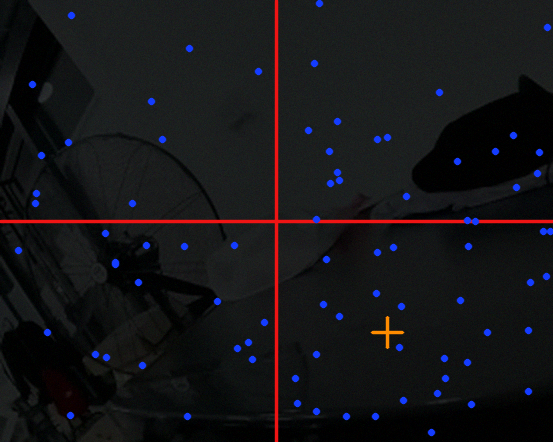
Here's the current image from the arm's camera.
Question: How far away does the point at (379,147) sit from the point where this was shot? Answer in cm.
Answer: The depth is 82.4 cm.

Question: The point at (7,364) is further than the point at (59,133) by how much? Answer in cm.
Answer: It's 28.2 cm deeper.

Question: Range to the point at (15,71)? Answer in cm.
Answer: It's 156.1 cm away.

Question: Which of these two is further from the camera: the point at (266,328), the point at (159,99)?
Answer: It's the point at (159,99).

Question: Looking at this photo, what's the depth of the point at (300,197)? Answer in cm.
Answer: Around 93.8 cm.

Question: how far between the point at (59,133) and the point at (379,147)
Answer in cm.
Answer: Approximately 203.3 cm.

